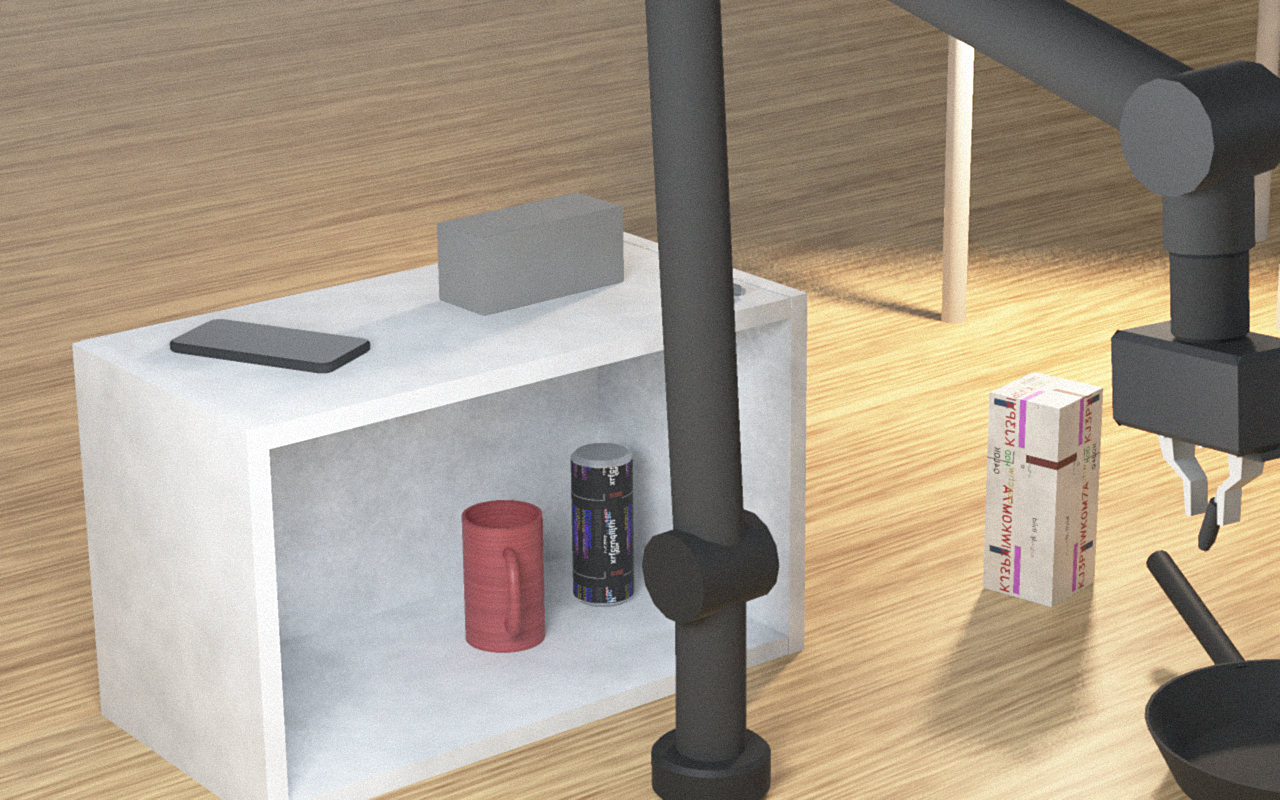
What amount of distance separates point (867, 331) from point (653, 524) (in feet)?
2.62

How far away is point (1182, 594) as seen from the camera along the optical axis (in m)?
2.30

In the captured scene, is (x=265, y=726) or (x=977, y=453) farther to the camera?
(x=977, y=453)

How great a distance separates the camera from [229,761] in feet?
6.82

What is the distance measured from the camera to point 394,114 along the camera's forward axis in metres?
4.26

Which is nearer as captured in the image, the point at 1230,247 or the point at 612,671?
the point at 1230,247

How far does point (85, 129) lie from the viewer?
4.18m

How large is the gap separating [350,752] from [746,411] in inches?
17.49

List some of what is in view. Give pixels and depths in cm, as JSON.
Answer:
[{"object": "can", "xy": [602, 524], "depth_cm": 237.1}, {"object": "mug", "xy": [503, 576], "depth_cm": 228.9}]

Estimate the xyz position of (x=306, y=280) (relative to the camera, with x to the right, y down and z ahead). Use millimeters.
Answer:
(-407, -146, 3412)

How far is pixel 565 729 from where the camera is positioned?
7.245 ft

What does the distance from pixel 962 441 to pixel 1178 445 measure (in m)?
1.16

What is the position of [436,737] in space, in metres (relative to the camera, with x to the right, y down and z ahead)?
(-0.157, 0.261, 2.161)

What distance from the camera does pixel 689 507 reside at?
2018 mm

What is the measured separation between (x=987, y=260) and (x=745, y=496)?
1198 millimetres

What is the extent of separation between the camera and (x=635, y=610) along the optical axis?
2.39 metres

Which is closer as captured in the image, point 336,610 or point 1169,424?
point 1169,424

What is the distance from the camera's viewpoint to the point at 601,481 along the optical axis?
2358 mm
